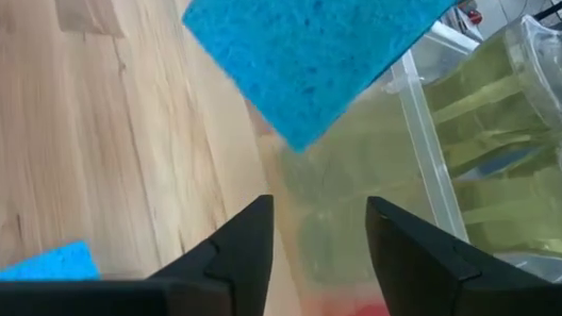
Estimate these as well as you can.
Operator: Give a pixel on the raised sponge, and its distance along the optical axis in mm. It may not be in the frame, in which case answer can't see it.
Robot: <331, 31>, 101mm
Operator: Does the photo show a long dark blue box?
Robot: Nope
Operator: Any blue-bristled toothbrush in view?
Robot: Nope
